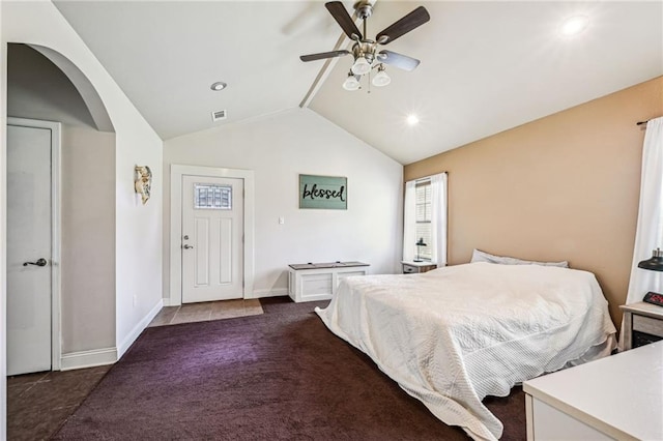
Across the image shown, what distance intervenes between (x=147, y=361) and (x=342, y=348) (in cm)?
170

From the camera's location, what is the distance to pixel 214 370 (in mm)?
2307

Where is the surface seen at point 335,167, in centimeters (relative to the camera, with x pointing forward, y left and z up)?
(509, -7, 96)

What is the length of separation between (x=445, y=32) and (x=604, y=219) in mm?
2284

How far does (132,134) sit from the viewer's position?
9.29 ft

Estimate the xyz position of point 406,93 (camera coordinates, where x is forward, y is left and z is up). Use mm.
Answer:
(3559, -942, 1592)

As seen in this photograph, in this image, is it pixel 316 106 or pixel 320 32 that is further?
pixel 316 106

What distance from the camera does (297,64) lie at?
3145 mm

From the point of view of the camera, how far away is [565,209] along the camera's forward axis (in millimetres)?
2959

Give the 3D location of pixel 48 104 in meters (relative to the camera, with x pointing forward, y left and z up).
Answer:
(2.24, 2.23, 0.92)

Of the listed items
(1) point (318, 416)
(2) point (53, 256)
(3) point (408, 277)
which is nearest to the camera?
(1) point (318, 416)

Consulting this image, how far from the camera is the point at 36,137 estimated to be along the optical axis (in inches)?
87.2

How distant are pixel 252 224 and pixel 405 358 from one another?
3217mm

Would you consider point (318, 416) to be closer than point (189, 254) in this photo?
Yes

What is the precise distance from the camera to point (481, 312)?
6.48ft

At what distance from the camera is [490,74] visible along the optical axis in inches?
112

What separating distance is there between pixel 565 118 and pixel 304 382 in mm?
3622

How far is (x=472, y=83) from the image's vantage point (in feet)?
10.0

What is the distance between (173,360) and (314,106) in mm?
4084

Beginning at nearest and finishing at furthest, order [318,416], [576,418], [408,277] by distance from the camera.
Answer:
[576,418] → [318,416] → [408,277]

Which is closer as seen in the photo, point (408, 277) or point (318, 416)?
point (318, 416)

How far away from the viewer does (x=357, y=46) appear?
2.18 metres

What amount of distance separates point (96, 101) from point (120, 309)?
1733 millimetres
